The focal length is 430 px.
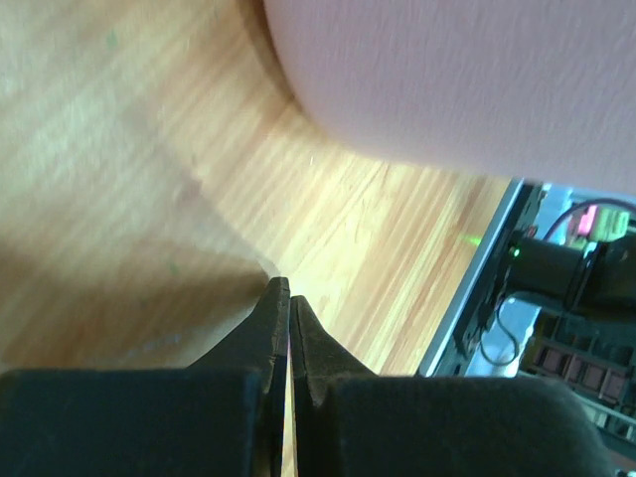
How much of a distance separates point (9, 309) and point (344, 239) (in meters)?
0.125

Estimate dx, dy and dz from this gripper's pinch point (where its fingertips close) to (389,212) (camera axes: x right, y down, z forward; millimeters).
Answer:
(43, -33, 60)

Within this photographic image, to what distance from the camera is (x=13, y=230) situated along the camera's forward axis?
78 mm

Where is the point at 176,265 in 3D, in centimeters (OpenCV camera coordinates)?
(-3.8, 0.7, 11.3)

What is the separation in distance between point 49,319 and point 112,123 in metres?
0.044

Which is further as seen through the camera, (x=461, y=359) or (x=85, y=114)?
(x=461, y=359)

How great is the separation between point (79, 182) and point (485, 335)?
16.87 inches

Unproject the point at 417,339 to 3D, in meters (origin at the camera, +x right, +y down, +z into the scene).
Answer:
(0.070, 0.071, 0.305)

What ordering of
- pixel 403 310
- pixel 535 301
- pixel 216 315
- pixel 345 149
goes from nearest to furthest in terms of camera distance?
pixel 216 315 < pixel 345 149 < pixel 403 310 < pixel 535 301

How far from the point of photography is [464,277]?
36.4cm

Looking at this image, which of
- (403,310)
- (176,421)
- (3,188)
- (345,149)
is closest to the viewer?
(176,421)

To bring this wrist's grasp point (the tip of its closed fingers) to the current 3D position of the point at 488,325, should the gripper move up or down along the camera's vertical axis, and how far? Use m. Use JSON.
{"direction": "down", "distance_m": 0.066}

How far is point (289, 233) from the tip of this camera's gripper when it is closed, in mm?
22

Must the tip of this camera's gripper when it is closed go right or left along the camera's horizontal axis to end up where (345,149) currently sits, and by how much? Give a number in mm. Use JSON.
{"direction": "right", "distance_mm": 20}

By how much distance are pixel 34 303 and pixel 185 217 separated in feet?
0.132

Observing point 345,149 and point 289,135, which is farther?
point 345,149

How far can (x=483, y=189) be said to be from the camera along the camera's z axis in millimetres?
327

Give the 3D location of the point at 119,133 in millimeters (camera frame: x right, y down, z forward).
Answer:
(-43, -23, 90)

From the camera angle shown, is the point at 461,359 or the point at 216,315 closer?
the point at 216,315

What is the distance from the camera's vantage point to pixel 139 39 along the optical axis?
88mm

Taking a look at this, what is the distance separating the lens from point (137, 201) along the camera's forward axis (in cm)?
9.8

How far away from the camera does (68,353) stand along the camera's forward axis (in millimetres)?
94

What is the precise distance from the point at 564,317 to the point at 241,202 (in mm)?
356

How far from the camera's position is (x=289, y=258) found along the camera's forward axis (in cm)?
15.4

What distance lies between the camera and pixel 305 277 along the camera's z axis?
16.6 centimetres

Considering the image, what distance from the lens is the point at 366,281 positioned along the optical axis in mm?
211

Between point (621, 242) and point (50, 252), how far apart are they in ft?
1.370
